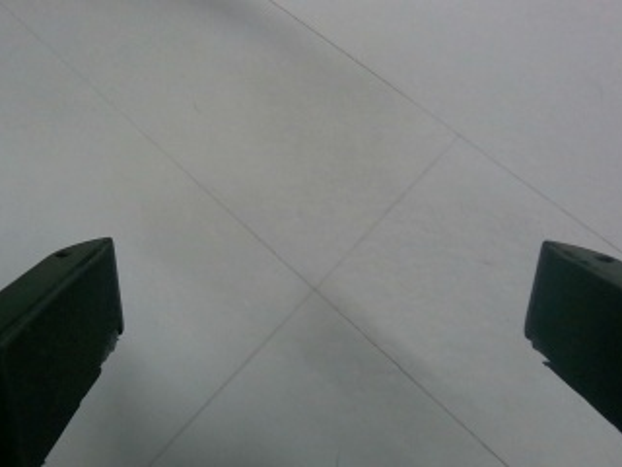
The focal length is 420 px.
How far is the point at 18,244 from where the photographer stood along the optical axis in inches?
6.24

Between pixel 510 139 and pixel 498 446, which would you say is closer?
pixel 498 446

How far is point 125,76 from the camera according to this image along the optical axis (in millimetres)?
187

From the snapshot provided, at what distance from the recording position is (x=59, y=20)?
0.641ft

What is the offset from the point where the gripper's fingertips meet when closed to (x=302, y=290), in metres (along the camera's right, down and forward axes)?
(-0.005, 0.015, 0.047)

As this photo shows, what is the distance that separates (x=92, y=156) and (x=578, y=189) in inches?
7.98

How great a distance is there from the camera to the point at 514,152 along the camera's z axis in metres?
0.184

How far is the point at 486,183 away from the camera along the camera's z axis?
0.586ft

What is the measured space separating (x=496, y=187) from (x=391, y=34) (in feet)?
0.290

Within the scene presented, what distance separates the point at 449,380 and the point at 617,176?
0.370 ft

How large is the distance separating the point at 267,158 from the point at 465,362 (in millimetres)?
109

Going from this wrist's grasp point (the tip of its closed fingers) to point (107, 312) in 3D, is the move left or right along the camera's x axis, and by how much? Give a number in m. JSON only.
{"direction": "left", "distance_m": 0.044}

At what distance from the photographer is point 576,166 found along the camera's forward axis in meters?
0.184

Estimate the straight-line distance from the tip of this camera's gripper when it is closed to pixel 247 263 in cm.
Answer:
5.6

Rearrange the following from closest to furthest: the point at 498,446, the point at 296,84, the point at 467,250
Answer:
the point at 498,446 < the point at 467,250 < the point at 296,84

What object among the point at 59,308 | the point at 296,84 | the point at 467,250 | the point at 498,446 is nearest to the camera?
the point at 59,308

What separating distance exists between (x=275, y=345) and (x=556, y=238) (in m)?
0.118

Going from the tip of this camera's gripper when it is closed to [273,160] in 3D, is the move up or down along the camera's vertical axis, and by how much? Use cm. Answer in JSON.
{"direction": "up", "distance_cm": 3.7}

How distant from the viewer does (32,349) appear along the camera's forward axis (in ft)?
0.199

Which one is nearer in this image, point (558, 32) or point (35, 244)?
point (35, 244)

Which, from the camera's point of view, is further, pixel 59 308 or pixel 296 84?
pixel 296 84

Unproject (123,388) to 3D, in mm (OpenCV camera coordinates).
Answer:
(-66, 54, 144)

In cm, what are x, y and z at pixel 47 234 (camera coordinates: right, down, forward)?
(-10.5, 0.0, 16.0)

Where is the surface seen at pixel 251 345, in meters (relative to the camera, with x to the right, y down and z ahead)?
(-0.022, 0.040, 0.152)

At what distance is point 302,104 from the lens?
18.7 cm

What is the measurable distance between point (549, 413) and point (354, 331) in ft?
0.234

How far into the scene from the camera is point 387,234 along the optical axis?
0.554ft
